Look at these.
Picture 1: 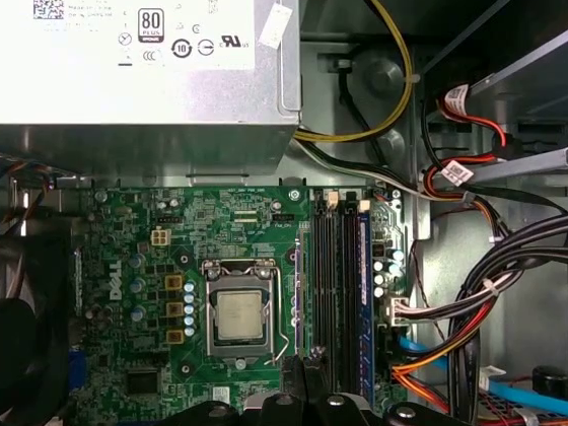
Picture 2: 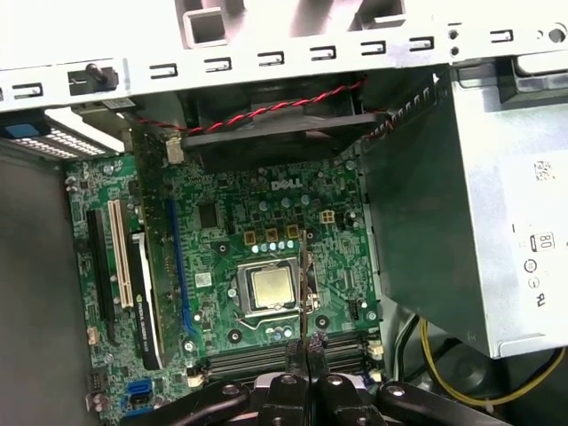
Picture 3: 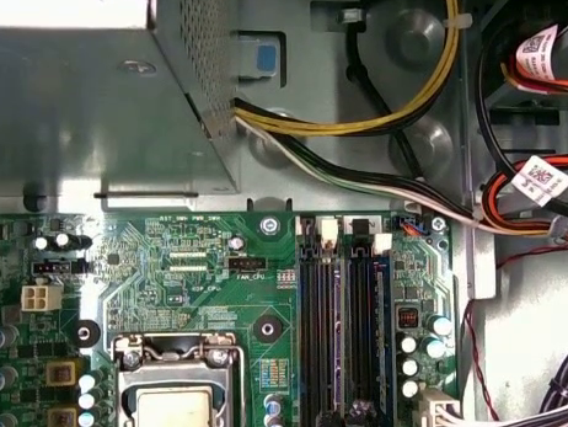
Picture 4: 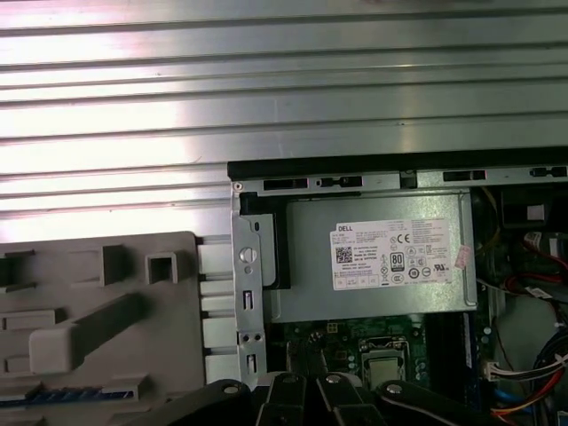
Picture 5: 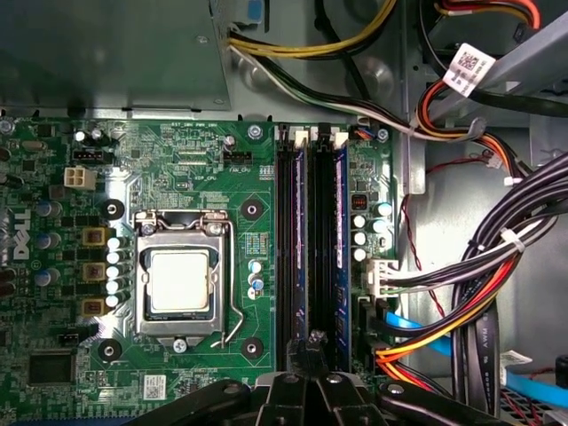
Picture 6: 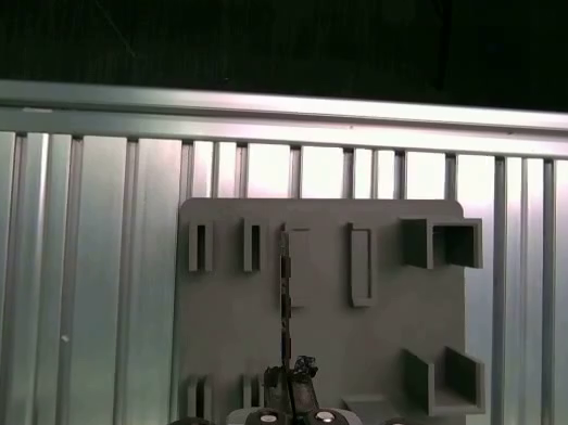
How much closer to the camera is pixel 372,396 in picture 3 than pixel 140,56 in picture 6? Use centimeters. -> 87.5 centimeters
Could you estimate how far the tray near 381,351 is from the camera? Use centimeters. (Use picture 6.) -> 31.5 centimeters
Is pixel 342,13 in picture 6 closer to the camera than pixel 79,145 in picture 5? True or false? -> false
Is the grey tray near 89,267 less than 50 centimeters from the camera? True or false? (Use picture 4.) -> true
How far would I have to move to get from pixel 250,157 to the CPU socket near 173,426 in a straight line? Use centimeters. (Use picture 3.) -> 11.7 centimeters
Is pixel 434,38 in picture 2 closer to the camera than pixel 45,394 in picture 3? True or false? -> true
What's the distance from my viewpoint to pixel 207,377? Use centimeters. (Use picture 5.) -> 18.8 centimeters
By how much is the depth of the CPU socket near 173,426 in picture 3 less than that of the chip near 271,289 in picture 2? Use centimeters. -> 10.1 centimeters
